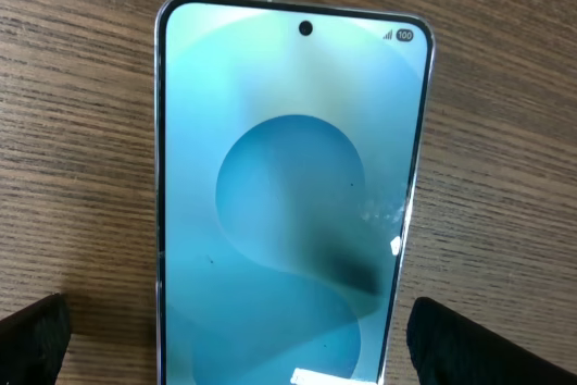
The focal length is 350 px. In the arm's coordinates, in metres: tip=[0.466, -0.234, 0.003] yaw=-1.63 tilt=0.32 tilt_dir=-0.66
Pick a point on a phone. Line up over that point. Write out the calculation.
Phone: pixel (292, 85)
Where the gripper would land: (238, 308)
Error right in the image ≈ 0.013 m
Error up in the image ≈ 0.060 m
Image right, in the arm's axes = (cos(yaw), sin(yaw)) = (cos(-1.63), sin(-1.63)) = (-0.059, -0.998)
Image up, in the arm's axes = (-sin(yaw), cos(yaw)) = (0.998, -0.059)
Move = error right × image right + error up × image up = 0.013 × (-0.059, -0.998) + 0.060 × (0.998, -0.059) = (0.059, -0.017) m
Target = tip + move = (0.466, -0.234) + (0.059, -0.017) = (0.525, -0.251) m
Distance to move = √(0.059² + (-0.017)²) = 0.061 m
Lined up already (within 0.02 m)? 0.061 ≥ 0.02, so no
